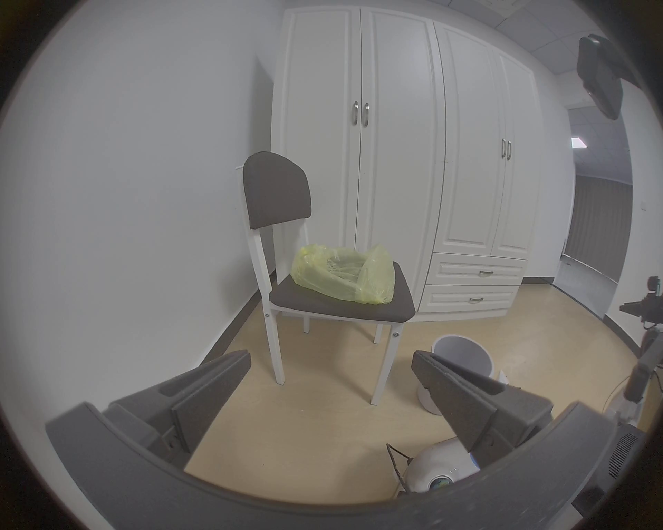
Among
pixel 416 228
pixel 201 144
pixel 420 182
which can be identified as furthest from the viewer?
pixel 416 228

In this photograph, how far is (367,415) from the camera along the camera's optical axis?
50.8cm

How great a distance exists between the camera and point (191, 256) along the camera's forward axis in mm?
571

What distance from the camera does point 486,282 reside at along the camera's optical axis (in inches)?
34.43

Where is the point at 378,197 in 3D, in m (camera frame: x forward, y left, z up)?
(0.753, -0.210, 0.304)

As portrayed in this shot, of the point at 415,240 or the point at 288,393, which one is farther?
the point at 415,240

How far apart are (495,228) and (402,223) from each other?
56.9 centimetres

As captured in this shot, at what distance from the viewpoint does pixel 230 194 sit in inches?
31.16

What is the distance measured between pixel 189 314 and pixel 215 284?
19.8 centimetres

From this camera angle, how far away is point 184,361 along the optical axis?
48.6 centimetres

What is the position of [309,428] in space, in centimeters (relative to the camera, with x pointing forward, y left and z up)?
(46.3, 7.3, -53.8)

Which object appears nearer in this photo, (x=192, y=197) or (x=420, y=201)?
(x=192, y=197)

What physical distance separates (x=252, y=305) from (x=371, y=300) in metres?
0.93

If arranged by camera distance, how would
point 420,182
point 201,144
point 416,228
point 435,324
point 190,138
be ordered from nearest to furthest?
point 190,138, point 201,144, point 420,182, point 416,228, point 435,324

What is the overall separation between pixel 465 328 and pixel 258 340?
3.955ft

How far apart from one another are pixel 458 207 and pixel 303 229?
2.459 ft

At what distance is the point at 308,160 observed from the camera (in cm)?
70.8

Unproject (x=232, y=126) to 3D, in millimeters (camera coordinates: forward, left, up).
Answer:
(689, 502, 705)

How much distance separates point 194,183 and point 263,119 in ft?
2.74

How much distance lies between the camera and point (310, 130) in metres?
0.66

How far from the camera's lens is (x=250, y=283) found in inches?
41.11

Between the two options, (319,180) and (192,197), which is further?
(319,180)

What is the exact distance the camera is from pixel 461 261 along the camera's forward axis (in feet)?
2.75
